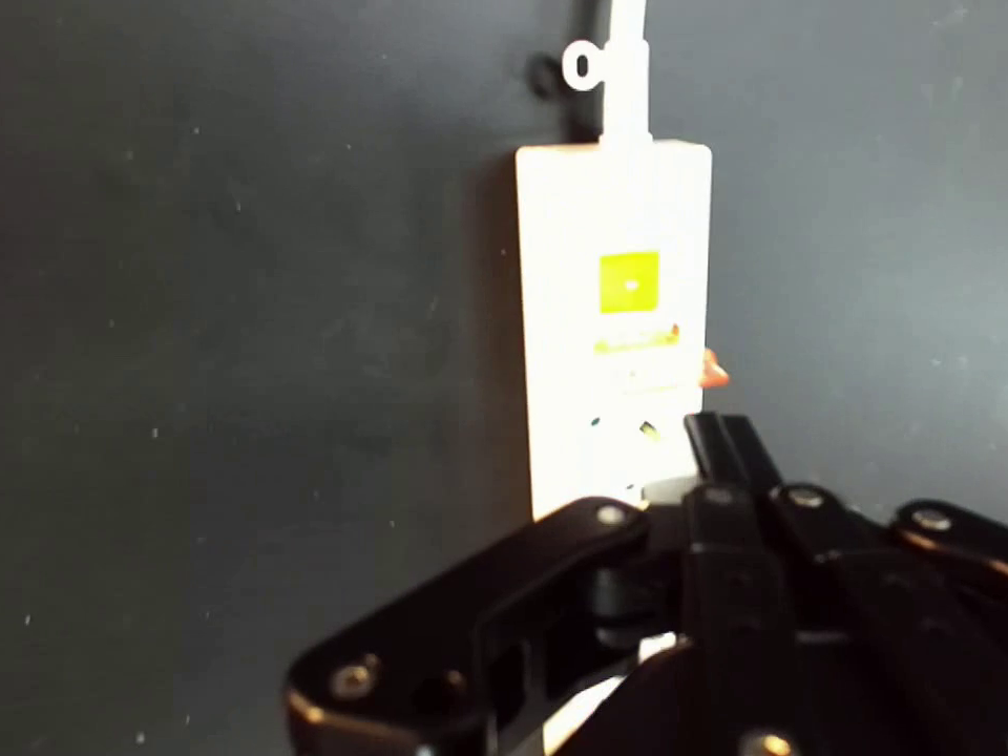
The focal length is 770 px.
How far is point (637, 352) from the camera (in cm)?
24.8
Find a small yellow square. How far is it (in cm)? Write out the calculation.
Location: (630, 271)
Endpoints: (628, 253), (631, 312)
Apparent size = √((631 - 628)² + (312 - 253)²) = 59 px
True size ≈ 1.8 cm
Distance from the camera = focal length × true size / apparent size = 770 × 1.8 / 59 = 23.5 cm
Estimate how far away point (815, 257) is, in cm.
30.7
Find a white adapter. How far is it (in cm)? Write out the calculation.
Location: (615, 195)
Endpoints: (520, 261), (706, 254)
Apparent size = √((706 - 520)² + (261 - 254)²) = 186 px
True size ≈ 6.0 cm
Distance from the camera = focal length × true size / apparent size = 770 × 6.0 / 186 = 24.8 cm
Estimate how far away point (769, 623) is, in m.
0.090
